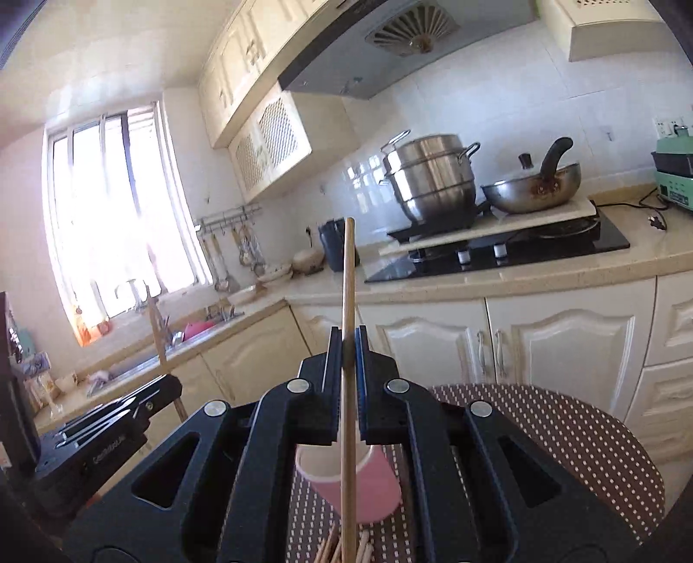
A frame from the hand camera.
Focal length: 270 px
[request] How much depth separates pixel 311,141 from pixel 203,147 (cm)? No need to be exact. Tell me briefly.
[reply] 36 cm more distance.
[request] Is pixel 256,264 less than 94 cm away from where the picture was taken? (yes/no)
[reply] no
[request] Between pixel 331,44 and pixel 137,330, which is further from where the shot was taken? Tell me briefly.
[reply] Pixel 137,330, by depth.
[request] Let me know the depth of pixel 480,335. Measure in cm. No need to be exact. Tell me briefly.
[reply] Approximately 56 cm.
[request] Say the depth of pixel 481,389. Measure in cm. No need to be exact. Answer in a sentence.
[reply] Pixel 481,389 sits about 34 cm away.
[request] Please give distance of pixel 203,147 from pixel 481,389. Measure in cm. No need to be exact. Answer in a sentence.
[reply] I get 185 cm.
[request] Estimate the true distance between pixel 311,141 and pixel 137,330. Measure in cm. No need to be exact. Tell me briefly.
[reply] Around 131 cm.
